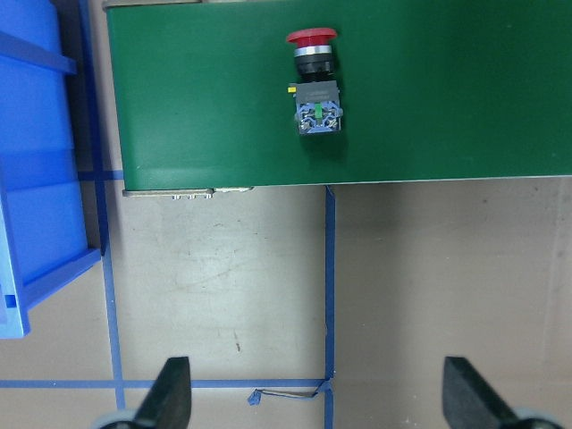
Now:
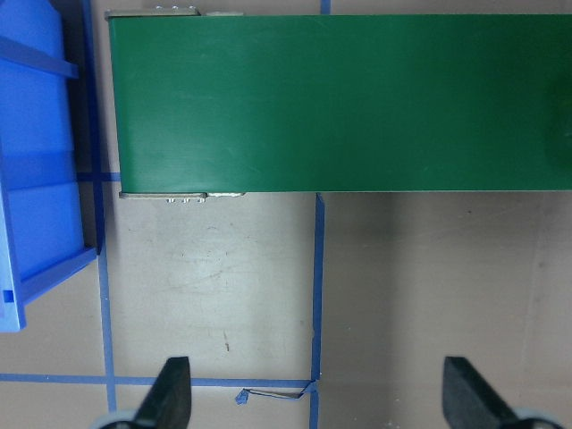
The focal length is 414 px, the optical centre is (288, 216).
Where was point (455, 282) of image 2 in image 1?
[471, 274]
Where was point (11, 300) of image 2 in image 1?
[13, 305]
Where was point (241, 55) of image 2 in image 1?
[245, 43]
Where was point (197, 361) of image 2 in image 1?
[207, 362]
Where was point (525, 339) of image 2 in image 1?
[545, 331]
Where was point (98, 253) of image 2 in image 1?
[102, 254]
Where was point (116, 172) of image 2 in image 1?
[119, 169]
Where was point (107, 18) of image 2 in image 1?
[105, 8]
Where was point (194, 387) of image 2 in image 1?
[205, 389]
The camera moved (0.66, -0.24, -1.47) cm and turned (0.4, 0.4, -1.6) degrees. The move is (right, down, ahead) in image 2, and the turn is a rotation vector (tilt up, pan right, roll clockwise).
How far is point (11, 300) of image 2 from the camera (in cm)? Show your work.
In image 1: (13, 305)
Lens distortion: small
Without the rotation = (13, 305) rotated by (-0.4, -0.4, 1.6) degrees = (6, 301)
Disparity in x = 6 - 11 = -5 px, too small to triangulate
Depth by eye: about 31.8 cm
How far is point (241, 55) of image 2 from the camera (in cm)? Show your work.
In image 1: (245, 43)
Lens distortion: small
Without the rotation = (245, 43) rotated by (-0.4, -0.4, 1.6) degrees = (247, 45)
Disparity in y = 45 - 55 = -10 px
Pixels from centre = 45 - 216 = -171 px
Depth = (focal length * move down - pixels from centre * move ahead) / disparity = (414 * (-0.24) - (-171) * (-1.47)) / (-10) = (-99.36 - 251.37) / (-10) = -350.73 / (-10) = 35.1 cm
